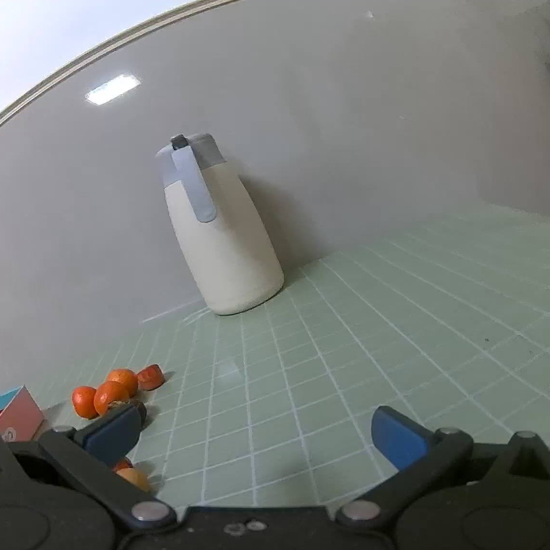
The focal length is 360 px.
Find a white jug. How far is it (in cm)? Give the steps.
Pixel: (221, 235)
Edges: (177, 237), (253, 204)
Size in the image = √((253 - 177)² + (237 - 204)²) = 83 px
Actual size ≈ 11.9 cm
Depth = focal length · actual size / size in the image = 360 · 11.9 / 83 = 51.6 cm
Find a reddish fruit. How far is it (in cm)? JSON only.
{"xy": [83, 397], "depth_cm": 37.7}
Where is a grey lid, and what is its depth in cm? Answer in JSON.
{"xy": [206, 150], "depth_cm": 45.2}
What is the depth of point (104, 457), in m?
0.100
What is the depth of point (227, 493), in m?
0.210
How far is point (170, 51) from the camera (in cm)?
48.9
